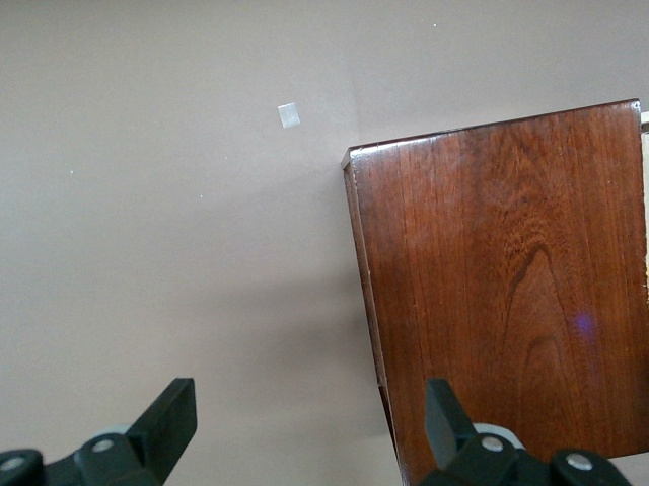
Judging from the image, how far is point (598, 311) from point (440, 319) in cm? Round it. 15 cm
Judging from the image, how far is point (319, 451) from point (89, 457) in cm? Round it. 58 cm
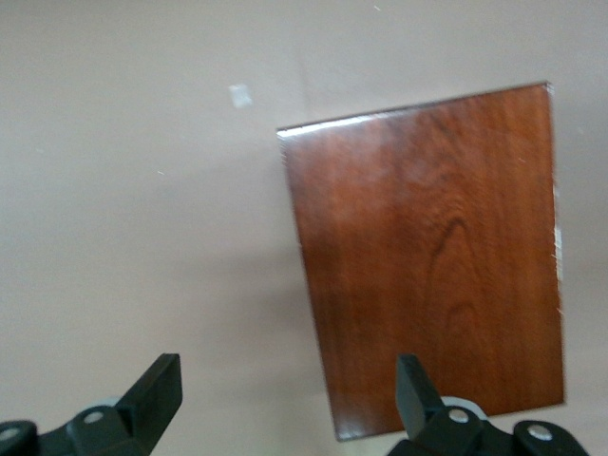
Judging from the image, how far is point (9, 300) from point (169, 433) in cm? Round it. 35 cm
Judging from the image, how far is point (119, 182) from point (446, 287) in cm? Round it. 49 cm
